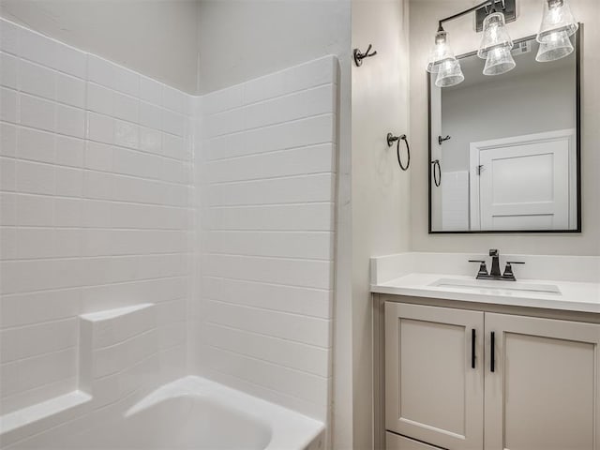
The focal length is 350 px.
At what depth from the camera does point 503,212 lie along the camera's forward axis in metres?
1.73

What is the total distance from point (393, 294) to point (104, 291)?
116cm

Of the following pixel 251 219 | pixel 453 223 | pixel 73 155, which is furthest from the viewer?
pixel 453 223

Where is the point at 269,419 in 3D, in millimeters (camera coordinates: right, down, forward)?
(-118, 753, 1357)

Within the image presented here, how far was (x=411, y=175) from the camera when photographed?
6.51 feet

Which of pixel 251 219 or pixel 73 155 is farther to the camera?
pixel 251 219

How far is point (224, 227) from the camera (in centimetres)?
163

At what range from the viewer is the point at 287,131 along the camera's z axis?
1.45m

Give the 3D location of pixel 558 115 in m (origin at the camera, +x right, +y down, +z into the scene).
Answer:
(1.20, -0.51, 1.62)

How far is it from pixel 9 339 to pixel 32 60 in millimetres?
934

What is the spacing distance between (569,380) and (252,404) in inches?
45.6

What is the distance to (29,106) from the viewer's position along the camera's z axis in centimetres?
118

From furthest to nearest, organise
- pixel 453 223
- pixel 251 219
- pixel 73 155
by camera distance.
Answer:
pixel 453 223
pixel 251 219
pixel 73 155

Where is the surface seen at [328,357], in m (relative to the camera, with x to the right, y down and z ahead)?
(0.11, 0.50, 1.33)

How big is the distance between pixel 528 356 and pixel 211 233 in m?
1.37

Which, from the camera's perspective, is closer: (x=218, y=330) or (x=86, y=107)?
(x=86, y=107)

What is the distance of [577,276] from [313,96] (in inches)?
55.1

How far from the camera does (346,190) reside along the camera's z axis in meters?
1.35

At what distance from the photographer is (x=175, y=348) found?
5.39 feet

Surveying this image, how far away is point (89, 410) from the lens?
1.25m

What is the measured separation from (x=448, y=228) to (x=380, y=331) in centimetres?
73

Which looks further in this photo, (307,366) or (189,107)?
(189,107)

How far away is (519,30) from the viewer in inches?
67.6
